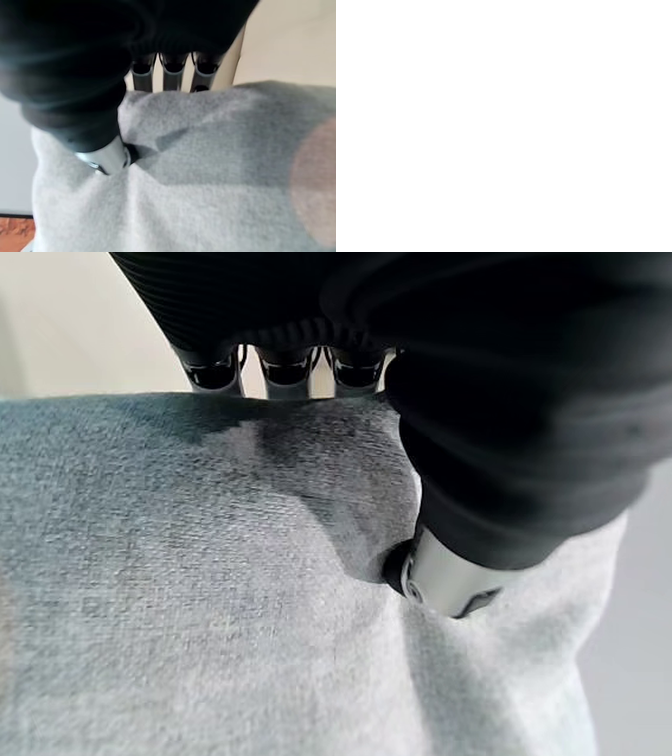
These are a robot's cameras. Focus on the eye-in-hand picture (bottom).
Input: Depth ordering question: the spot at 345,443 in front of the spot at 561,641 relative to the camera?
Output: yes
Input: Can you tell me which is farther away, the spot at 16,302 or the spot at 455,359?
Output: spot at 16,302
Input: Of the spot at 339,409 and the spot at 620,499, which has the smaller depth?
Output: spot at 620,499
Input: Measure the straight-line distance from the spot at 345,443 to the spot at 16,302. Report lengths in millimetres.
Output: 251
